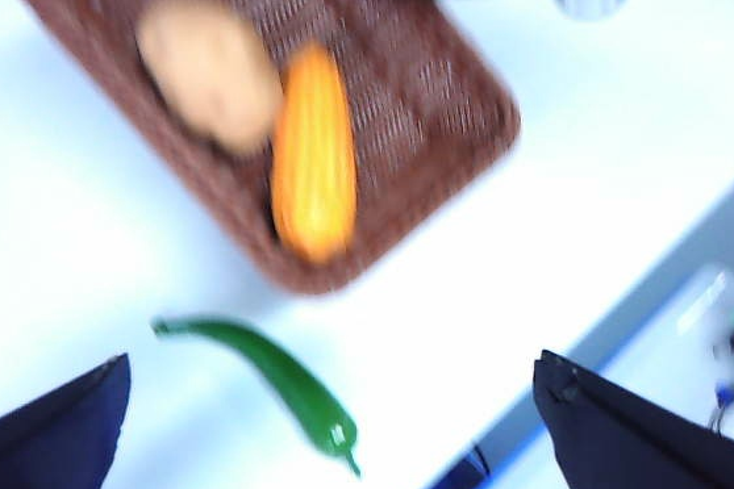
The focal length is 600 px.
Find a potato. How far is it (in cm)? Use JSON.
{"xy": [207, 59], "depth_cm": 31.8}
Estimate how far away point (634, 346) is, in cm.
47.7
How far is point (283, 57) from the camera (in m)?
0.397
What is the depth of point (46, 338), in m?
0.406
